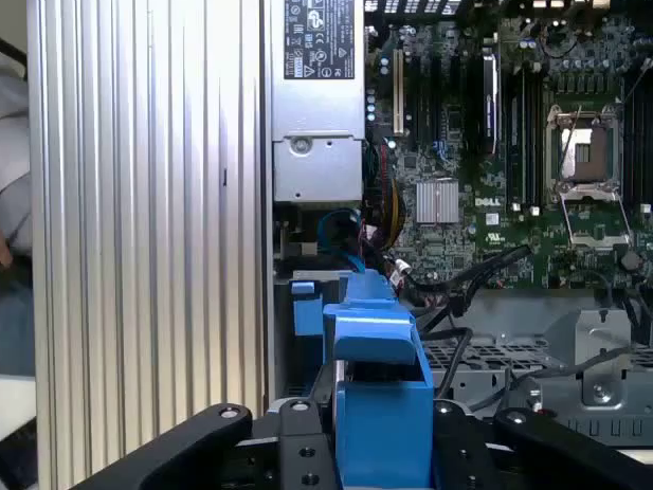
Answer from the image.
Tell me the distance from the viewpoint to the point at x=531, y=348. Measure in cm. ~43.1 centimetres
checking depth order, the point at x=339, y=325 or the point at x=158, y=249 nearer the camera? The point at x=339, y=325
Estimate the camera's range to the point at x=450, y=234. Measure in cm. ~44.2 centimetres
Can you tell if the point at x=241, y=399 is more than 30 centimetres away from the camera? Yes
